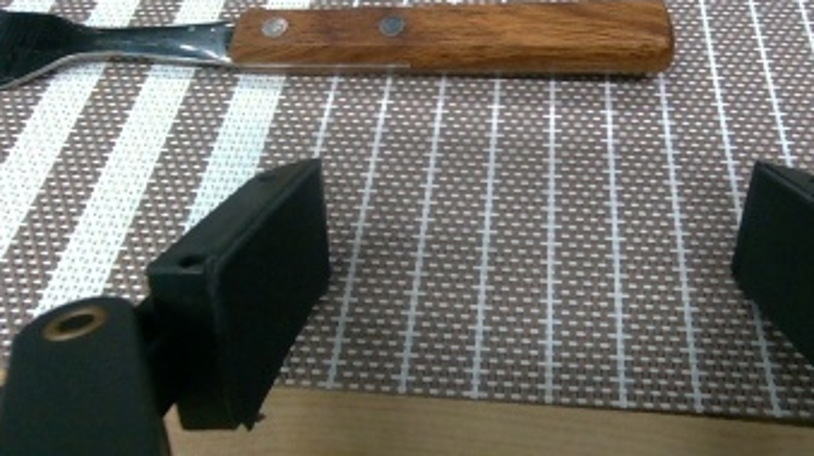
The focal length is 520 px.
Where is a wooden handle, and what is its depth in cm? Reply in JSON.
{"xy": [452, 37], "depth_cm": 11.4}
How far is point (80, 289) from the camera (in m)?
0.100
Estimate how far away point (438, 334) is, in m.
0.095
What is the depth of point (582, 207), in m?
0.107
